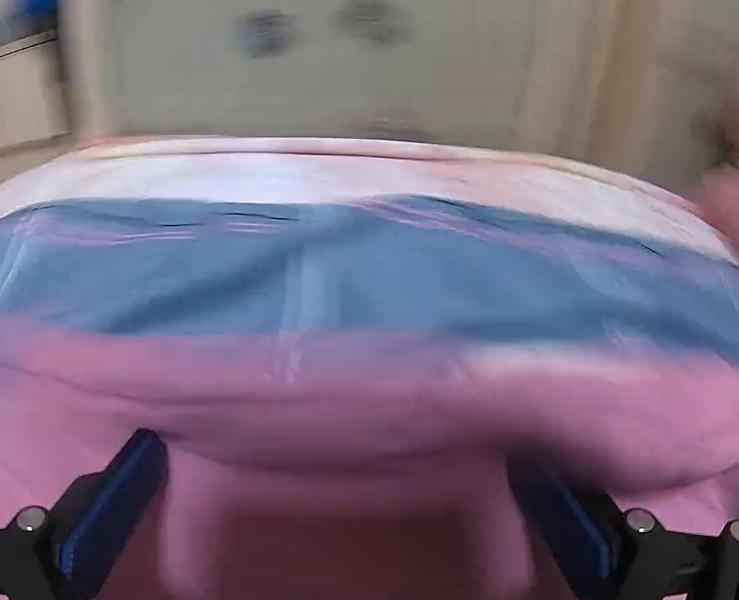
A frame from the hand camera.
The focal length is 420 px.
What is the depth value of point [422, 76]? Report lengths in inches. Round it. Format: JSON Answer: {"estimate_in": 24}
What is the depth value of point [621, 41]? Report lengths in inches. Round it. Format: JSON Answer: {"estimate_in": 24}
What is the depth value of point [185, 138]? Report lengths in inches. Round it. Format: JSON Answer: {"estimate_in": 23}
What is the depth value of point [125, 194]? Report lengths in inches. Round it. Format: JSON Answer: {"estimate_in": 16}
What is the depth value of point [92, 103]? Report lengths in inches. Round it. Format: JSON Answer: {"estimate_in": 20}
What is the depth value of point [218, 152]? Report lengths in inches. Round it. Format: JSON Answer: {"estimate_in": 21}
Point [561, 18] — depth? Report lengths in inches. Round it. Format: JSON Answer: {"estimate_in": 22}
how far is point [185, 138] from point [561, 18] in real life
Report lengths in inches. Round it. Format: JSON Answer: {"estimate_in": 27}
